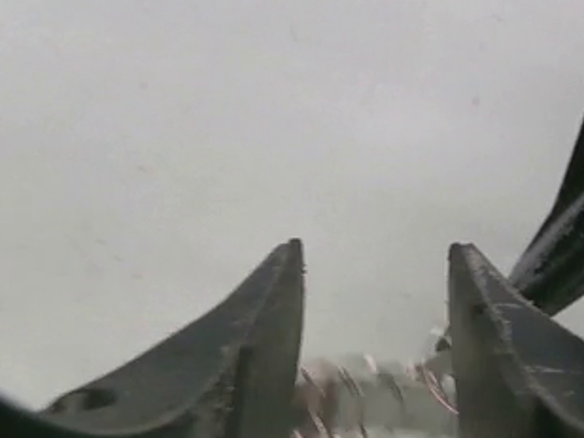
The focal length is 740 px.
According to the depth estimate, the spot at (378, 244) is 0.398 m from the camera.
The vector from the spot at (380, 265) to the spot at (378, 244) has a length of 0.015 m.
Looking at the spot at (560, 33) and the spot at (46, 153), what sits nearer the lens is the spot at (46, 153).
